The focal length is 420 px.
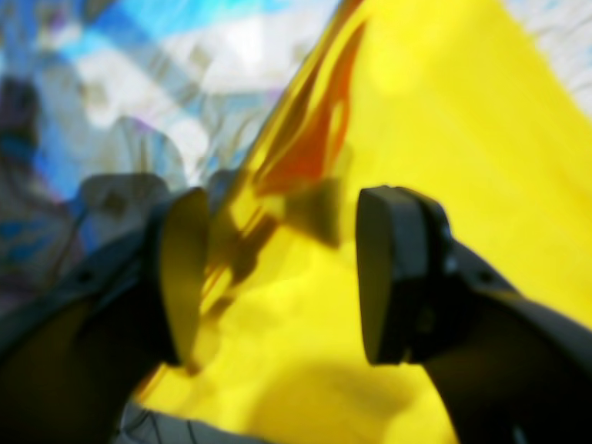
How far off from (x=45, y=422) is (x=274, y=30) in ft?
0.414

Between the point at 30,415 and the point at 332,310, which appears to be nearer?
the point at 30,415

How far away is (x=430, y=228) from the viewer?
0.091 m

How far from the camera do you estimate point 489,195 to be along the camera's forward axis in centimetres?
19.8

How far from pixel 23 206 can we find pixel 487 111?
18.0 cm

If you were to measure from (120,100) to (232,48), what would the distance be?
0.129ft

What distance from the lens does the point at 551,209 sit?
0.217 m

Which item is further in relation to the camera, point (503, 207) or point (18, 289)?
point (503, 207)

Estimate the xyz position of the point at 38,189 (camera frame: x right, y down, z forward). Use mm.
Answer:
(-79, -10, 129)

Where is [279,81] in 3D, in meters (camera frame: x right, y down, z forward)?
(-0.006, -0.048, 0.146)

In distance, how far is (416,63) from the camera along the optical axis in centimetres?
16.1

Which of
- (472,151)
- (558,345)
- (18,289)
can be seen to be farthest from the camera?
(472,151)

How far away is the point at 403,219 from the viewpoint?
91mm

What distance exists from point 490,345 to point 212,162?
10.4 centimetres

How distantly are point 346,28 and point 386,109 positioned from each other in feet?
0.110

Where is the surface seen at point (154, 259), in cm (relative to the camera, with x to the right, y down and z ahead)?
(-3.0, 0.8, 8.7)

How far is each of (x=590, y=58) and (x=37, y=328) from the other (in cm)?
24.0

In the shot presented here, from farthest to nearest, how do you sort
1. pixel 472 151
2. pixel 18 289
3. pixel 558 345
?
pixel 472 151
pixel 18 289
pixel 558 345

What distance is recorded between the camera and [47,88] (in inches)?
4.84

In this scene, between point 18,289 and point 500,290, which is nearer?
point 500,290

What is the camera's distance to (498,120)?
0.186 meters

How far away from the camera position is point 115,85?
12.9cm

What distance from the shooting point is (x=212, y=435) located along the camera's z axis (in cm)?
17.0
